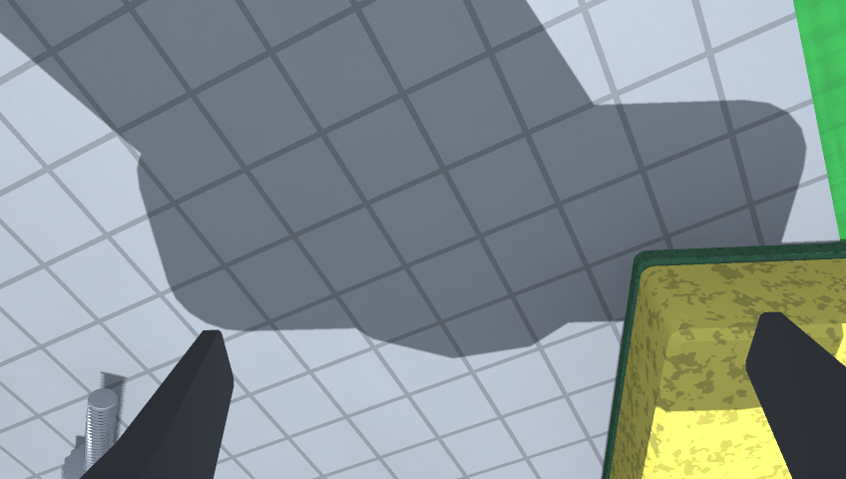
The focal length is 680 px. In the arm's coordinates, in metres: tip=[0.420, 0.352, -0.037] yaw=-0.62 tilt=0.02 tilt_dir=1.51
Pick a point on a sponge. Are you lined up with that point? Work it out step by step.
Sponge: at (702, 353)
Going straight down, the gripper lands at: (474, 221)
Gap right in the image ≈ 0.048 m
Gap up in the image ≈ -0.016 m
Image right, in the arm's axes = (cos(yaw), sin(yaw)) = (cos(-0.62), sin(-0.62)) = (0.814, -0.581)
Image up, in the arm's axes = (-sin(yaw), cos(yaw)) = (0.581, 0.814)
Move = gap right × image right + gap up × image up = 0.048 × (0.814, -0.581) + (-0.016) × (0.581, 0.814) = (0.030, -0.041) m
New position = tip + move = (0.420, 0.352) + (0.030, -0.041) = (0.450, 0.311) m
Length of the move = √(0.030² + (-0.041)²) = 0.051 m
Lined up (within 0.02 m)? 0.051 ≥ 0.02, so no
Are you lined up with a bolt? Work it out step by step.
Bolt: at (94, 434)
Going straight down, the gripper lands at: (474, 221)
Gap right in the image ≈ -0.110 m
Gap up in the image ≈ -0.060 m
Image right, in the arm's axes = (cos(yaw), sin(yaw)) = (cos(-0.62), sin(-0.62)) = (0.814, -0.581)
Image up, in the arm's axes = (-sin(yaw), cos(yaw)) = (0.581, 0.814)
Move = gap right × image right + gap up × image up = -0.110 × (0.814, -0.581) + (-0.060) × (0.581, 0.814) = (-0.124, 0.015) m
New position = tip + move = (0.420, 0.352) + (-0.124, 0.015) = (0.296, 0.367) m
Length of the move = √((-0.124)² + 0.015²) = 0.125 m
Lined up (within 0.02 m)? 0.125 ≥ 0.02, so no
